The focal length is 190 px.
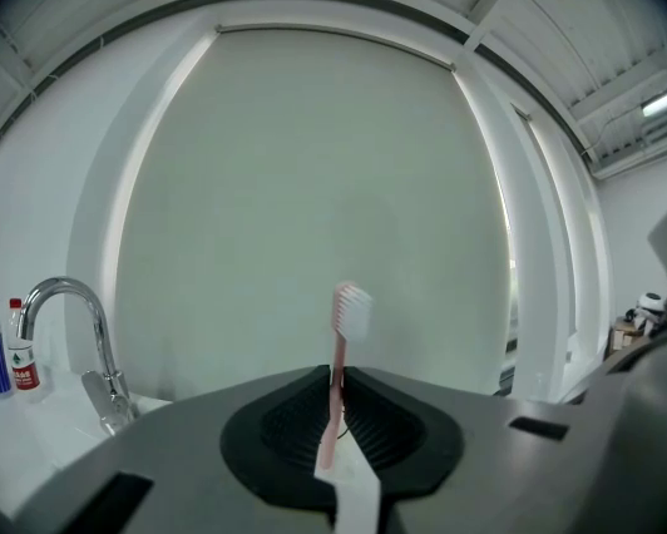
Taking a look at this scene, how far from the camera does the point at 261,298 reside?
0.46m

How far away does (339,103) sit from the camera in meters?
0.59

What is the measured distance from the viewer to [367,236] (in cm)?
54.5

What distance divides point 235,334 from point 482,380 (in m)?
0.97

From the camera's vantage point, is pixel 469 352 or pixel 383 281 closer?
pixel 383 281

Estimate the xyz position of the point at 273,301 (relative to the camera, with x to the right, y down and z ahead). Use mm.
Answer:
(-152, 87, 464)

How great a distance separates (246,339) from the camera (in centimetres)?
43.6

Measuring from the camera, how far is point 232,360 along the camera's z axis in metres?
0.42

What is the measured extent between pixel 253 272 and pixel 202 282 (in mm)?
139

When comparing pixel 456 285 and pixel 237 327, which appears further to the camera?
pixel 456 285

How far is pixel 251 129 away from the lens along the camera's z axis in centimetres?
50.9

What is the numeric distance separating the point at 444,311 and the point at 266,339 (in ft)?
1.88

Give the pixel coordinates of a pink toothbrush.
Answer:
(337, 369)

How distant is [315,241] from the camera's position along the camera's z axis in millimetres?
507

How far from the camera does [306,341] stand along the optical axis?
47.0 centimetres

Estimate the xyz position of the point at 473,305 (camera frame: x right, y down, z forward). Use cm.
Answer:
(54.3, 14.5, 62.7)

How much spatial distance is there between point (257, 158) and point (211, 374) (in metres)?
0.62

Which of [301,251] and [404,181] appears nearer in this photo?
[301,251]
